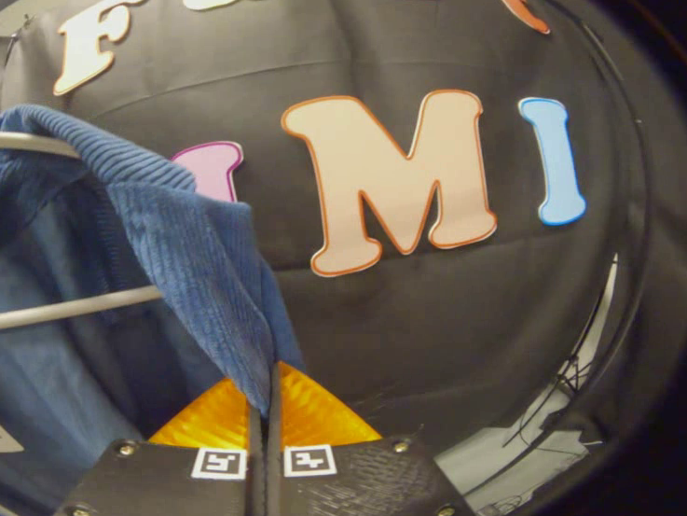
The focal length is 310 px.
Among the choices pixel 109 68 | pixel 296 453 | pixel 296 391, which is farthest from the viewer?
pixel 109 68

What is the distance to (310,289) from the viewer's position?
0.488 metres

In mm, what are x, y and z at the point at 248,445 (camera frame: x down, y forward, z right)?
(67, 72, -24)

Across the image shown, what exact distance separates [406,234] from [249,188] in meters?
0.263

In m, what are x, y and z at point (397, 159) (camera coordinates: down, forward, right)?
(-0.169, 0.432, 0.091)

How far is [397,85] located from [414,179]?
18.1cm

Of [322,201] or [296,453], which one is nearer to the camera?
[296,453]

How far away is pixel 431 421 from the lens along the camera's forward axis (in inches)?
24.99

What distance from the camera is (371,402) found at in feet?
1.898

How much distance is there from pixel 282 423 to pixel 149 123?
1.716 ft

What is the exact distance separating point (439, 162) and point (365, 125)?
0.448 ft

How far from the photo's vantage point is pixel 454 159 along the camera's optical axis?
446mm

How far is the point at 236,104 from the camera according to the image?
1.269ft

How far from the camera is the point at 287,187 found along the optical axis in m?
0.433

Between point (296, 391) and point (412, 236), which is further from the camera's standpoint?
point (412, 236)

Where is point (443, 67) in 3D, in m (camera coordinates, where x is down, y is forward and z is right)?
(-0.368, 0.406, 0.209)

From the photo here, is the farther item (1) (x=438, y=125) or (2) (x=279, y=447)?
(1) (x=438, y=125)

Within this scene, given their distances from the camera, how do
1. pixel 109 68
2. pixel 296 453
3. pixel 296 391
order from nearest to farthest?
pixel 296 453 < pixel 296 391 < pixel 109 68

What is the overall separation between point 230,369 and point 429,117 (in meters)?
0.481

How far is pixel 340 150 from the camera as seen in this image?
41.6 centimetres

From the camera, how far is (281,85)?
15.25 inches

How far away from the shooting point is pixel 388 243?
18.72 inches

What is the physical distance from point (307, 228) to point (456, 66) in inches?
17.37
